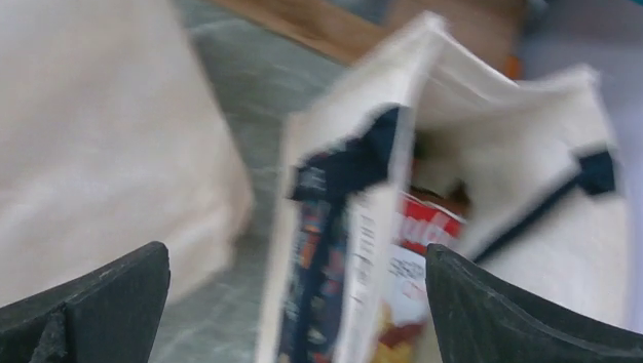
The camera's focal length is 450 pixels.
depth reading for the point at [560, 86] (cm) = 32.0
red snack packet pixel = [408, 269]
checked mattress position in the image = not found
